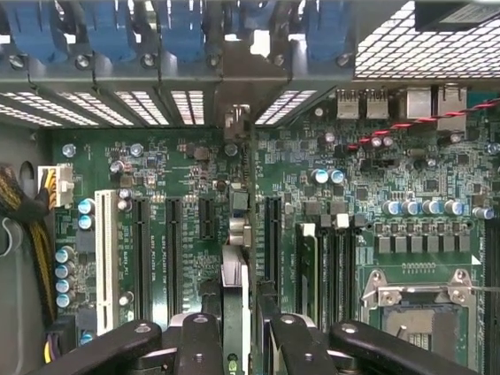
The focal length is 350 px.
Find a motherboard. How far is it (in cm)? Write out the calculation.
Pixel: (365, 220)
Endpoints: (57, 208), (494, 239)
Span in the image = √((494 − 57)² + (239 − 208)²) = 438 px
Actual span ≈ 27.8 cm
Distance = focal length × actual span ÷ span in the image = 350 × 27.8 ÷ 438 = 22.2 cm
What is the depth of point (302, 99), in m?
0.14
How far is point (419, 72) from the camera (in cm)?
17.5
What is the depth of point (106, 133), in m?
0.21
